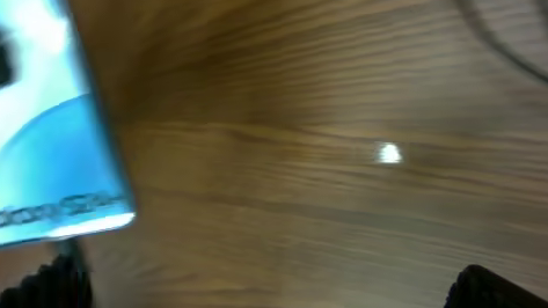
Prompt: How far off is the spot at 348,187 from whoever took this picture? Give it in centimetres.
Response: Estimated at 32.5 centimetres.

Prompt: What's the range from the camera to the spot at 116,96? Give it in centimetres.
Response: Looks like 43.7 centimetres.

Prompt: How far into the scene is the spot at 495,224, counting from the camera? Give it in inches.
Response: Depth: 10.9 inches.

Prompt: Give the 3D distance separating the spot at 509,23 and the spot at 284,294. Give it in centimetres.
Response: roughly 29.7 centimetres

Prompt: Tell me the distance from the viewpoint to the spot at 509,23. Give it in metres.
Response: 0.259 metres, roughly.

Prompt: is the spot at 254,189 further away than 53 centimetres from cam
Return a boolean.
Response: False

